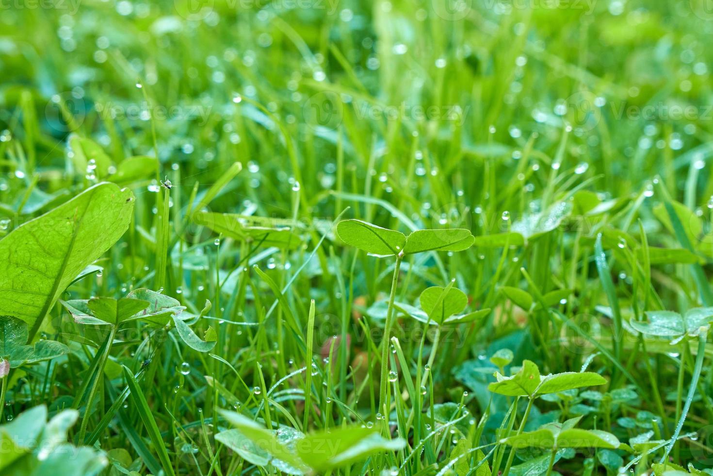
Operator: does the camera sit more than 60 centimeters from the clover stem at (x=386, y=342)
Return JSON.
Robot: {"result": false}
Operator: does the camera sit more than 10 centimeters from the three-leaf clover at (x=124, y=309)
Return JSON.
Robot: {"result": true}
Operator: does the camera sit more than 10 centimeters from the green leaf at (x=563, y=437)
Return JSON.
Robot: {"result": true}
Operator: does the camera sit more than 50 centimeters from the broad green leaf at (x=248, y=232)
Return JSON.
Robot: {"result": false}
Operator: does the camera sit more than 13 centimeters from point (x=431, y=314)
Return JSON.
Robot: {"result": true}
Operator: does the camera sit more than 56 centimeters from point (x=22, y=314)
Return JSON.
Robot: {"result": false}
